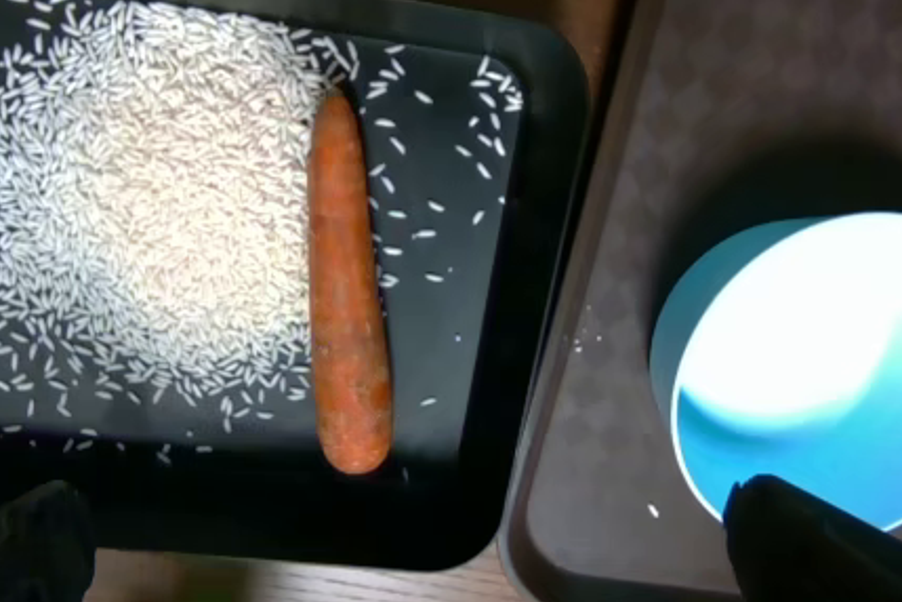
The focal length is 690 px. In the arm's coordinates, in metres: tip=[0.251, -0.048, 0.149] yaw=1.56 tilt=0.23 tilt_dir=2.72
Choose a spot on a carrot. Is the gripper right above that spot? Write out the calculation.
Carrot: at (350, 358)
Going straight down, the gripper lands at: (363, 276)
Error right in the image ≈ -0.005 m
Error up in the image ≈ -0.028 m
Image right, in the arm's axes = (cos(yaw), sin(yaw)) = (cos(1.56), sin(1.56)) = (0.011, 1.000)
Image up, in the arm's axes = (-sin(yaw), cos(yaw)) = (-1.000, 0.011)
Move = error right × image right + error up × image up = -0.005 × (0.011, 1.000) + (-0.028) × (-1.000, 0.011) = (0.028, -0.005) m
Goal = tip + move = (0.251, -0.048) + (0.028, -0.005) = (0.279, -0.053) m
Distance to move = √(0.028² + (-0.005)²) = 0.028 m
Lined up (within 0.02 m)? 0.028 ≥ 0.02, so no
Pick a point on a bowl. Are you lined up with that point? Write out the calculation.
Bowl: at (835, 333)
Going straight down, the gripper lands at: (363, 276)
Error right in the image ≈ 0.184 m
Error up in the image ≈ -0.029 m
Image right, in the arm's axes = (cos(yaw), sin(yaw)) = (cos(1.56), sin(1.56)) = (0.011, 1.000)
Image up, in the arm's axes = (-sin(yaw), cos(yaw)) = (-1.000, 0.011)
Move = error right × image right + error up × image up = 0.184 × (0.011, 1.000) + (-0.029) × (-1.000, 0.011) = (0.031, 0.184) m
Goal = tip + move = (0.251, -0.048) + (0.031, 0.184) = (0.282, 0.136) m
Distance to move = √(0.031² + 0.184²) = 0.187 m
Lined up (within 0.02 m)? 0.187 ≥ 0.02, so no
